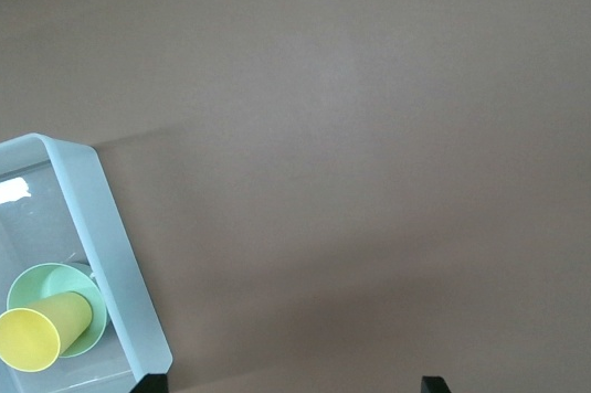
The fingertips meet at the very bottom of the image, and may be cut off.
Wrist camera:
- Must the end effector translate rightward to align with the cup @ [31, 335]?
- no
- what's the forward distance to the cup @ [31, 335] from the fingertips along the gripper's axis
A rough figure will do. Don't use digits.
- three hundred four millimetres
